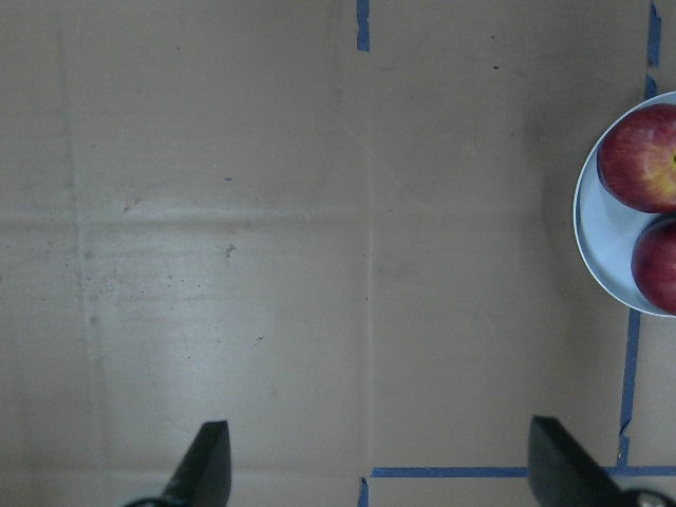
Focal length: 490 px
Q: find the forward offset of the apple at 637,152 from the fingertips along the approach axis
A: 19.5 centimetres.
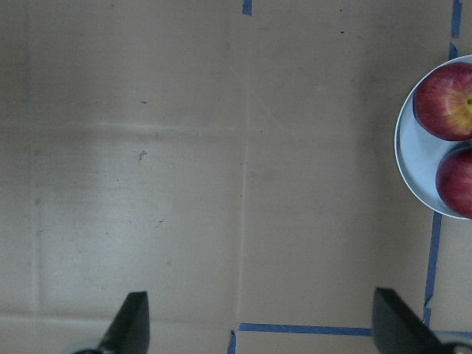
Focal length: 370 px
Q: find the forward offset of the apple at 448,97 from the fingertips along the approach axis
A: 20.3 centimetres.
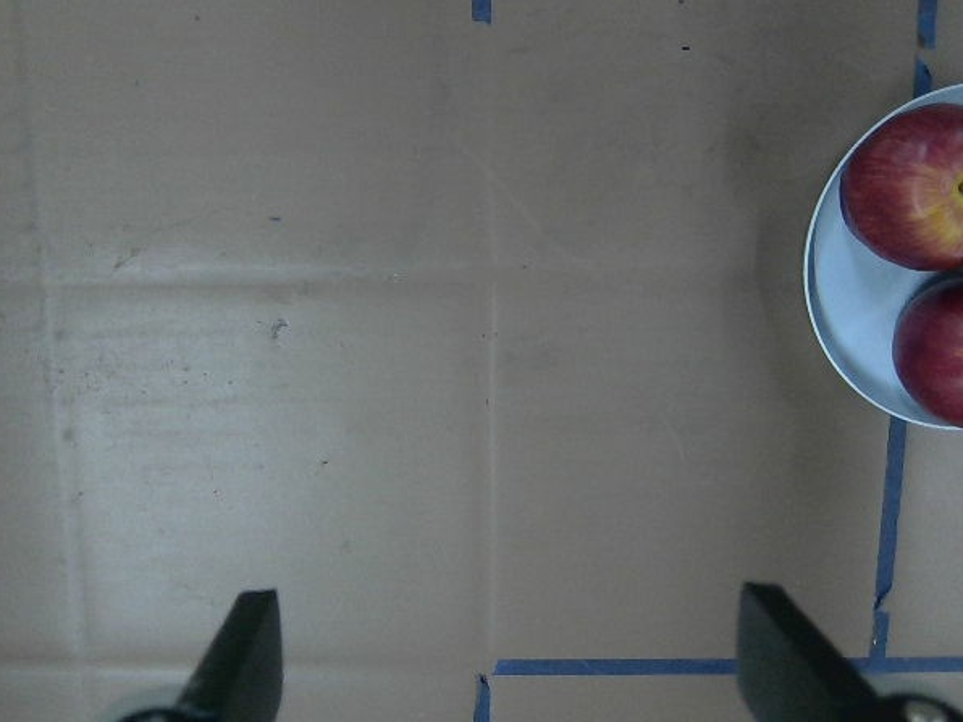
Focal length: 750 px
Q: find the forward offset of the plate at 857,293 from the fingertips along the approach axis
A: 25.6 centimetres.
